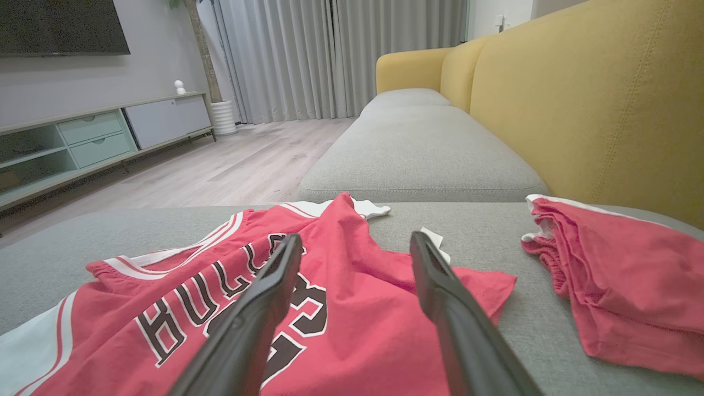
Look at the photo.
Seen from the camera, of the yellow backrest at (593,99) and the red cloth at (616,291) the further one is the yellow backrest.
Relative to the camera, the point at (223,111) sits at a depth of 120 in.
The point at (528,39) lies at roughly 29 in from the camera.
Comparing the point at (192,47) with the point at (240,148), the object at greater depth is the point at (192,47).
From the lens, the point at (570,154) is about 20 in away.
